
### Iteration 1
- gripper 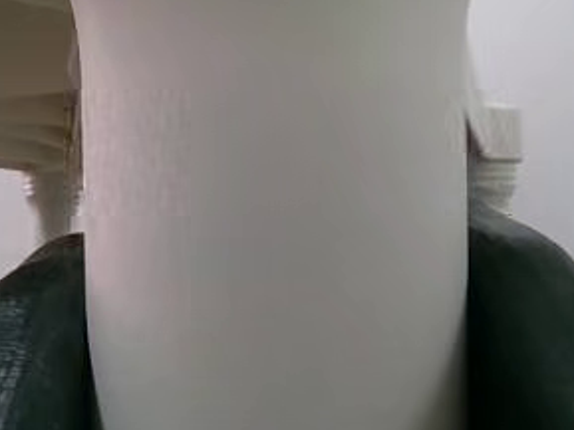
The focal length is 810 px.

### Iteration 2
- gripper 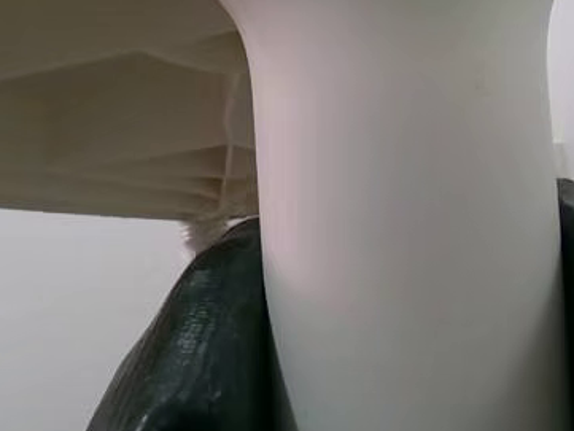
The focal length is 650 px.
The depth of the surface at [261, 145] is eight centimetres.
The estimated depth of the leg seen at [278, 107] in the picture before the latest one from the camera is six centimetres.
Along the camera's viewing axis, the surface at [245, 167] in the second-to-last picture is six centimetres out.
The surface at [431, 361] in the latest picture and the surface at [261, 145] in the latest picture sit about three centimetres from each other.
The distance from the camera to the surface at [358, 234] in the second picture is seven centimetres.
